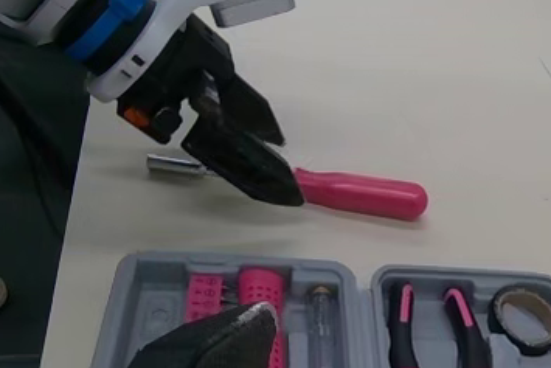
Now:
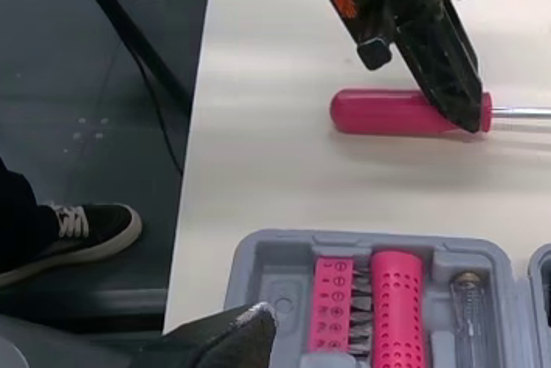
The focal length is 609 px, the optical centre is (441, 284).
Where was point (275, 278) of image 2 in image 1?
[152, 294]
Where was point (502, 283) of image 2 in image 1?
[348, 295]
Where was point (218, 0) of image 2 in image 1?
hidden
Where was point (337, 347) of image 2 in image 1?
hidden
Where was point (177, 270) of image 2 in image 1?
[61, 288]
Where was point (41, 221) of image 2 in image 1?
out of view
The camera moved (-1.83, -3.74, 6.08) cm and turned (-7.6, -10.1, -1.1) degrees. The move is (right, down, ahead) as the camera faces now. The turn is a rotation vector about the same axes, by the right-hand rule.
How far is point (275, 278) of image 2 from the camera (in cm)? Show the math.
In image 1: (152, 294)
Lens distortion: small
With the camera's turn undone = (152, 294) rotated by (7.6, 10.1, 1.1) degrees = (274, 210)
Shift in y = 210 - 278 = -68 px
Pixels from centre = 210 - 284 = -74 px
Depth = (focal length * move down - pixels from centre * move ahead) / shift = (609 * (-3.74) - (-74) * 6.08) / (-68) = (-2277.66 - (-449.92)) / (-68) = -1827.74 / (-68) = 26.9 cm
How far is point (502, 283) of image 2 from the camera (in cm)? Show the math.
In image 1: (348, 295)
Lens distortion: small
With the camera's turn undone = (348, 295) rotated by (7.6, 10.1, 1.1) degrees = (457, 213)
Shift in y = 213 - 283 = -70 px
Pixels from centre = 213 - 284 = -71 px
Depth = (focal length * move down - pixels from centre * move ahead) / shift = (609 * (-3.74) - (-71) * 6.08) / (-70) = (-2277.66 - (-431.68)) / (-70) = -1845.98 / (-70) = 26.4 cm
